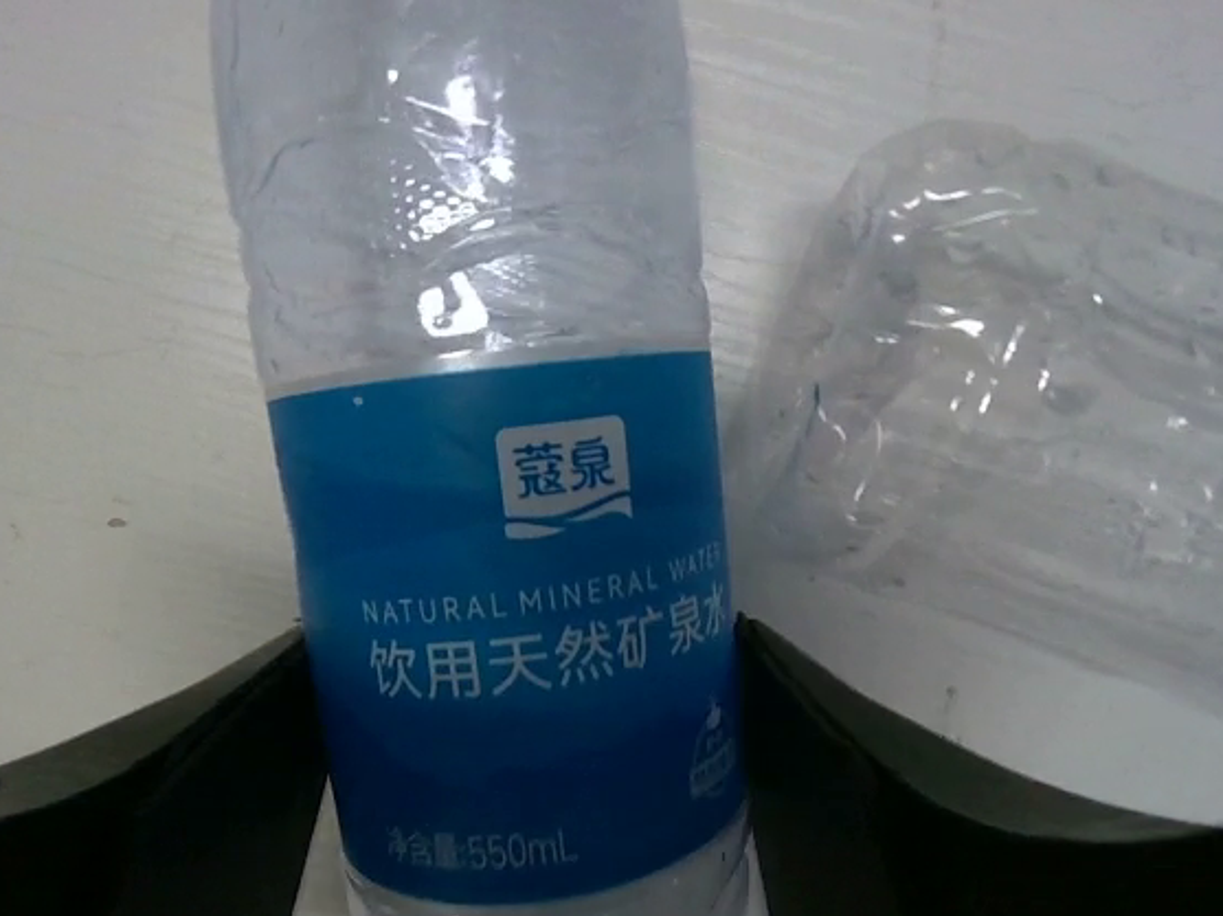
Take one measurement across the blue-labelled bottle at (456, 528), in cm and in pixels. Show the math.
Physical size ≈ 5.4 cm
Edges: (295, 542), (720, 506)
Size in the image = sqrt((720 - 295)^2 + (542 - 506)^2) = 427 px
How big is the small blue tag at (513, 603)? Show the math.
Physical size ≈ 6.2 cm
Edges: (488, 369), (545, 900)
Size in the image = sqrt((545 - 488)^2 + (900 - 369)^2) = 534 px
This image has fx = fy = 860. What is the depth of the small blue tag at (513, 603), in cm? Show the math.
Depth = focal length * physical size / size in the image = 860 * 6.2 / 534 = 10.0 cm
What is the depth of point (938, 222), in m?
0.14
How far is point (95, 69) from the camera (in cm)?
14.6
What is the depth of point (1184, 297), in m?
0.15
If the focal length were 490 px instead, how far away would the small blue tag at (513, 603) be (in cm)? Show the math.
Depth = focal length * physical size / size in the image = 490 * 6.2 / 534 = 5.7 cm
